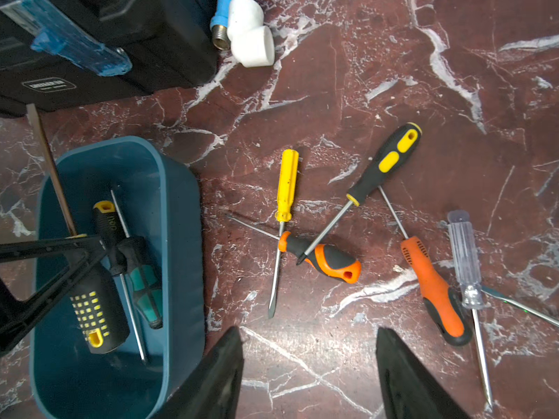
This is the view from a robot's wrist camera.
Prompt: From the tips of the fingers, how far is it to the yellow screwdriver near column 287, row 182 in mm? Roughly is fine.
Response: 158 mm

